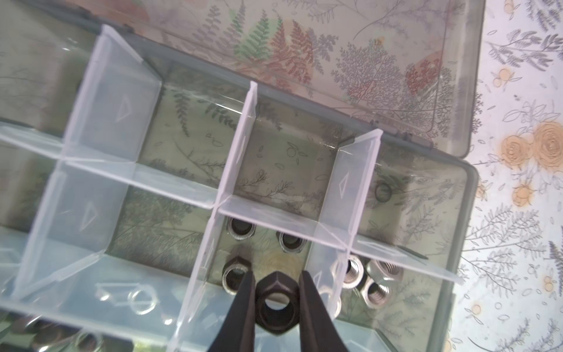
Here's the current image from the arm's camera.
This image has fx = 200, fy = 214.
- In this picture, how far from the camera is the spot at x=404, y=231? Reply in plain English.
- Judging by eye, the spot at x=404, y=231 is 0.166 m from the camera.
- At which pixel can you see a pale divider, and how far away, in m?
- x=347, y=195, 0.123 m
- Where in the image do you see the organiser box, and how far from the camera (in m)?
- x=434, y=211, 0.144 m
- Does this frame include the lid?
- Yes.
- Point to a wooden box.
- I can't find the wooden box in this picture.
